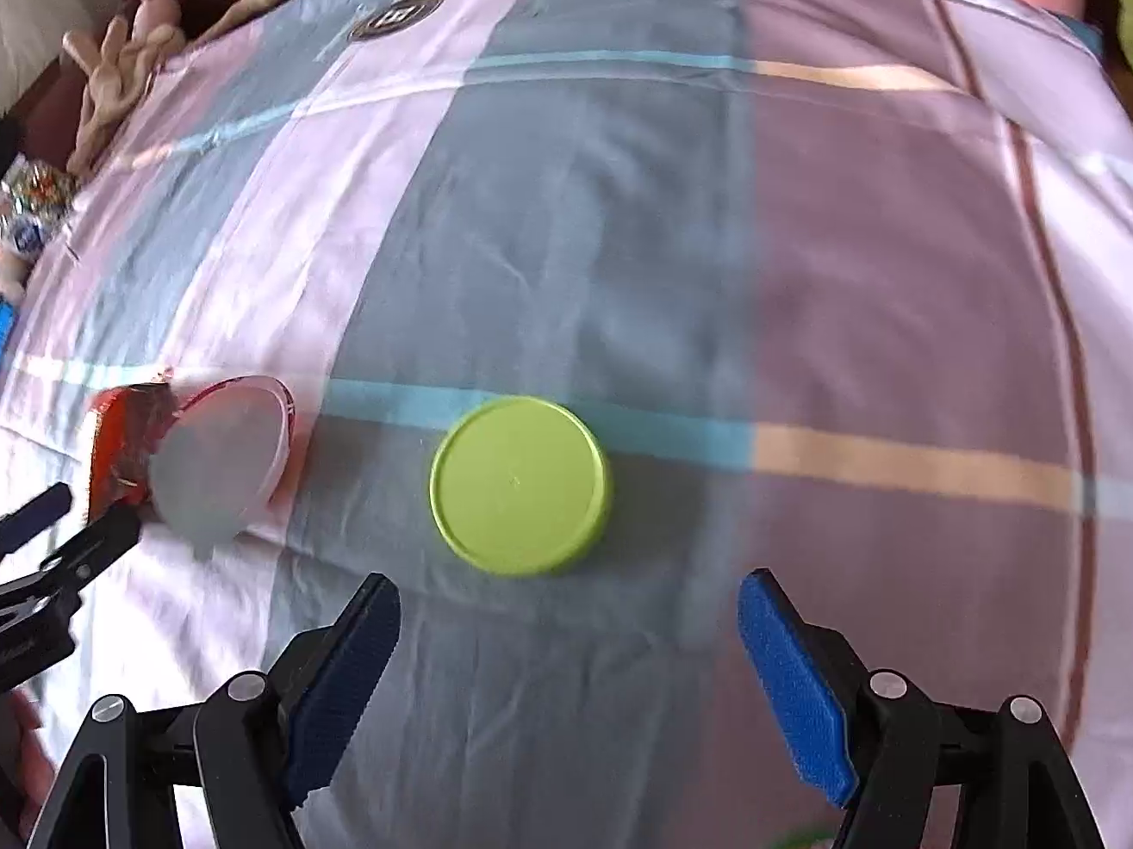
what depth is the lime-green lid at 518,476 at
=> Close to 15.5 centimeters.
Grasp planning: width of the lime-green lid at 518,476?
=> Somewhere near 5.5 centimeters.
